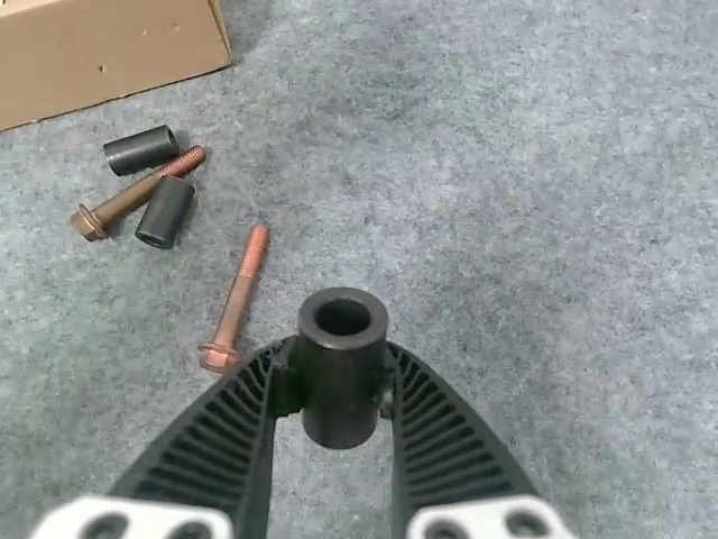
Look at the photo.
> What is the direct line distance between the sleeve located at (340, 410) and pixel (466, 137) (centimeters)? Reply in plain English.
A string stretched from the sleeve located at (340, 410) to pixel (466, 137) would measure 20.7 centimeters.
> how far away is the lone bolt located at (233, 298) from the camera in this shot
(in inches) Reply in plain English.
The range from the camera to the lone bolt located at (233, 298) is 9.5 inches.
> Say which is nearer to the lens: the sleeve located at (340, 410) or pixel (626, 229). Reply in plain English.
Weighing the sleeve located at (340, 410) against pixel (626, 229) for camera distance, the nearer is the sleeve located at (340, 410).
